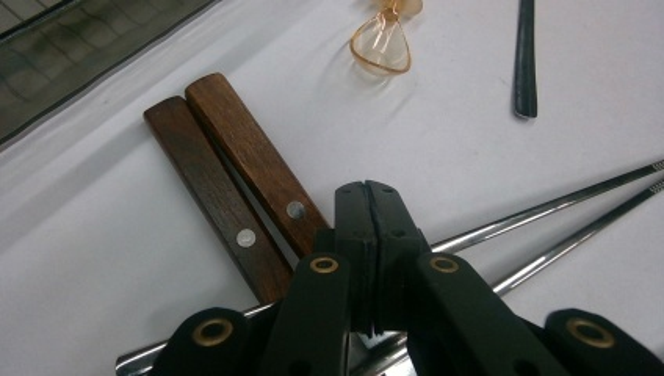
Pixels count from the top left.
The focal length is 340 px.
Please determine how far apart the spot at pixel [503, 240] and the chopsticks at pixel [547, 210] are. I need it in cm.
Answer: 2.4
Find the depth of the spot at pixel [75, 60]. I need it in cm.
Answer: 12.0
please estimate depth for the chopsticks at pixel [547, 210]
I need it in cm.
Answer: 13.3
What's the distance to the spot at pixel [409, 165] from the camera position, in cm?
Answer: 13.4
